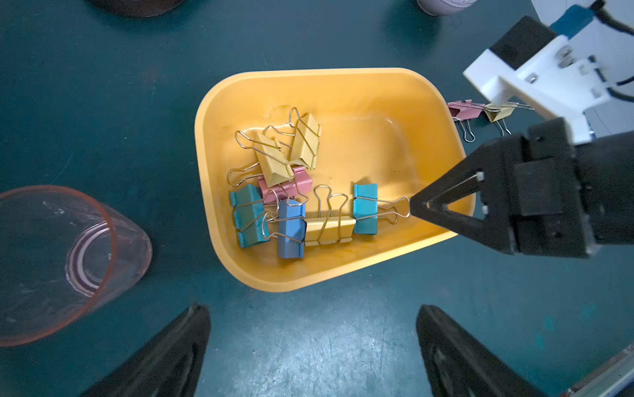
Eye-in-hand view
(1) Is the offset between the pink binder clip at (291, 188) and the gripper's pointing line larger than 40 mm? Answer in JSON.
Solution: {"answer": false}
(2) To back the gripper away from the blue clip at (247, 203) along the image's horizontal axis, should it move left or right? Answer in JSON.
Solution: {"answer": "right"}
